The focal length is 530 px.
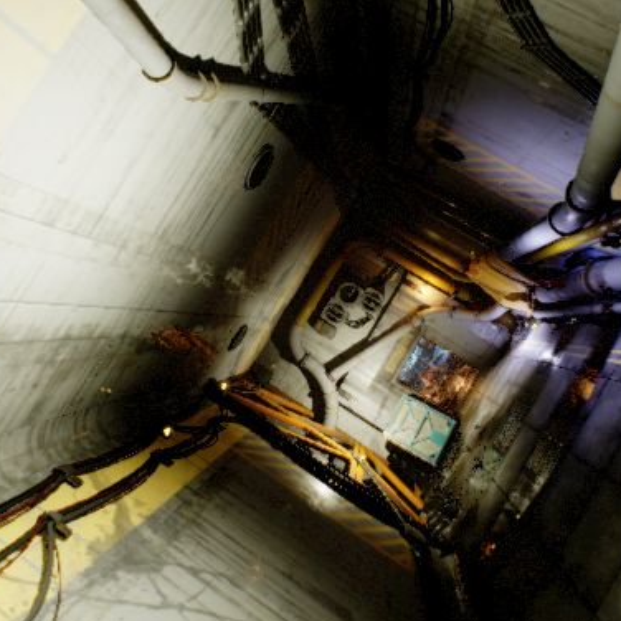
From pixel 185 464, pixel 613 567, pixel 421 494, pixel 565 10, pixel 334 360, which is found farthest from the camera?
pixel 334 360

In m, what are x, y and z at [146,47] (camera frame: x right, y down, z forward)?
(-1.35, -2.19, 4.21)

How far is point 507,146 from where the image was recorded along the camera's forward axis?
33.1ft

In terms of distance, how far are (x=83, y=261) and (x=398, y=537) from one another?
9666 millimetres

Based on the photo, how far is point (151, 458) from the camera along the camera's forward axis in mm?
8831

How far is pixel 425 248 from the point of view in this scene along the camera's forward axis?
59.6 feet

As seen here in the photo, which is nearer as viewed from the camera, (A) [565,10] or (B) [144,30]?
(B) [144,30]

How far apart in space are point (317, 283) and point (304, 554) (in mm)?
10902

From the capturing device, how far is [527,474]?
35.5ft

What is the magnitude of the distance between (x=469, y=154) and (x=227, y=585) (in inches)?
373

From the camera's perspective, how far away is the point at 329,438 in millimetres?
17080

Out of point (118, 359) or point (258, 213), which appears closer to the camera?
point (118, 359)

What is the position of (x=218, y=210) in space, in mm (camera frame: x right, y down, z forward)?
(-1452, -1626, 8363)

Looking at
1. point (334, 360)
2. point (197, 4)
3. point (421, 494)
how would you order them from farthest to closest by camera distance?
1. point (334, 360)
2. point (421, 494)
3. point (197, 4)

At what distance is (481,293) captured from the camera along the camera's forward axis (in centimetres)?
1809

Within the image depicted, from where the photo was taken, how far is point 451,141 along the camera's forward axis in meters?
11.4

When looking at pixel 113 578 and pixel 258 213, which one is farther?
pixel 258 213

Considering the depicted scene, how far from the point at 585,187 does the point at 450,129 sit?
4.41 meters

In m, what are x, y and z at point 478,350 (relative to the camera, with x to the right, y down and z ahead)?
(5.90, 1.34, 18.59)

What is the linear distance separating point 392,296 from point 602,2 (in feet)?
45.5

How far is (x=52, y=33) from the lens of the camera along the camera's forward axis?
3.69 metres

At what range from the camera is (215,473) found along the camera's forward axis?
32.4 feet

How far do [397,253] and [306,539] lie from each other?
11.1 m
